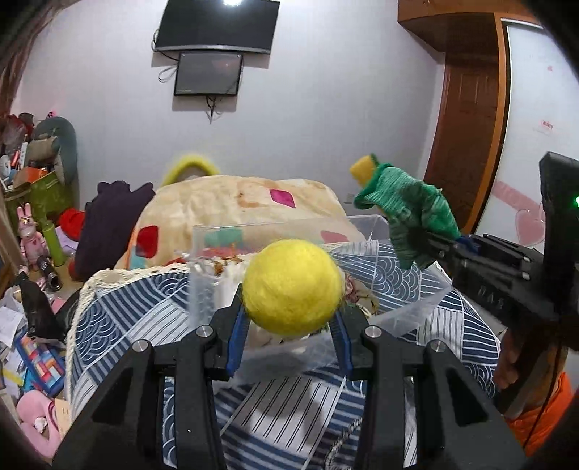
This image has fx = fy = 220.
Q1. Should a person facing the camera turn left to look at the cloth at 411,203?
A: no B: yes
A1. B

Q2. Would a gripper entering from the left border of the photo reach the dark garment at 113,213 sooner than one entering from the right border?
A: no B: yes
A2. B

